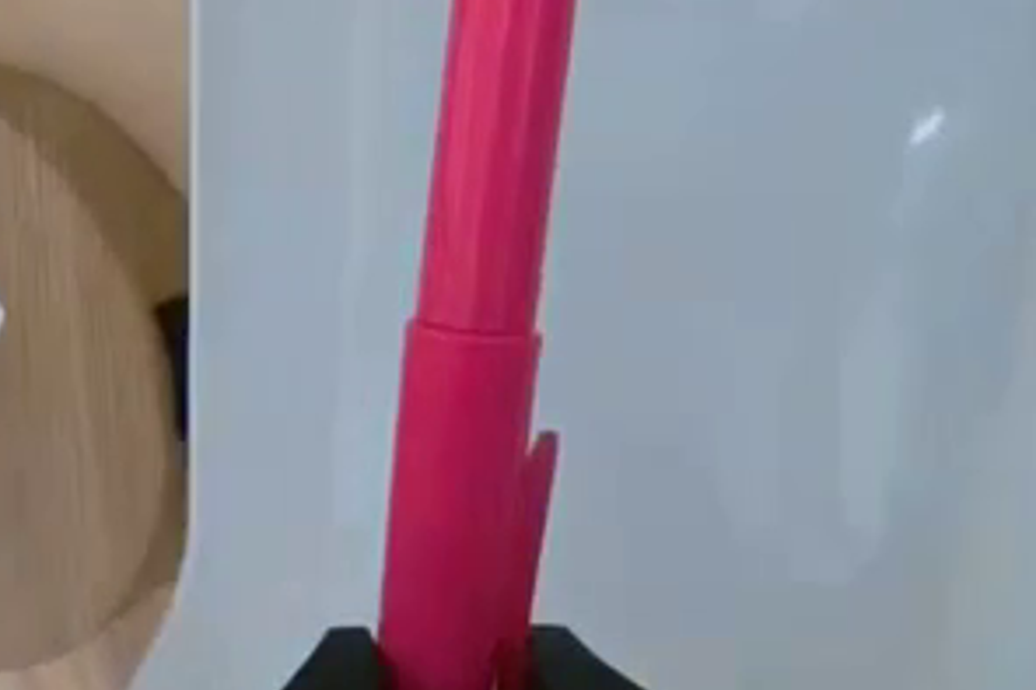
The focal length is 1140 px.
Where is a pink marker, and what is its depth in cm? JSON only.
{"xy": [481, 380], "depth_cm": 9.2}
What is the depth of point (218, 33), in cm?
20.6
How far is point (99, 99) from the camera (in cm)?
24.7
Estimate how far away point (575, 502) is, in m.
0.233
